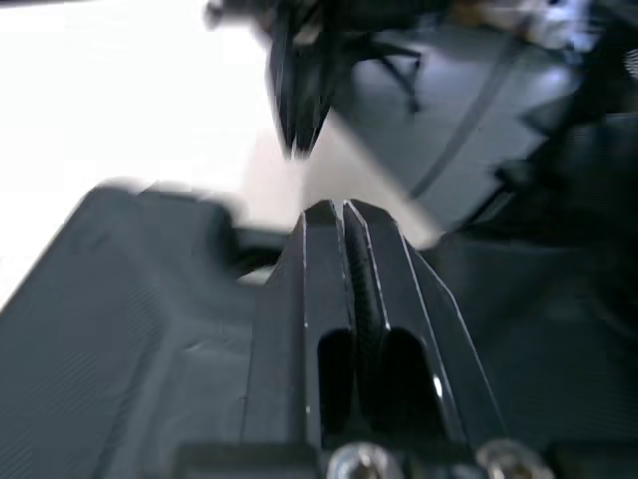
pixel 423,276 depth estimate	6.6 centimetres
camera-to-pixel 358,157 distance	30.3 centimetres
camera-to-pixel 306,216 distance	8.0 centimetres
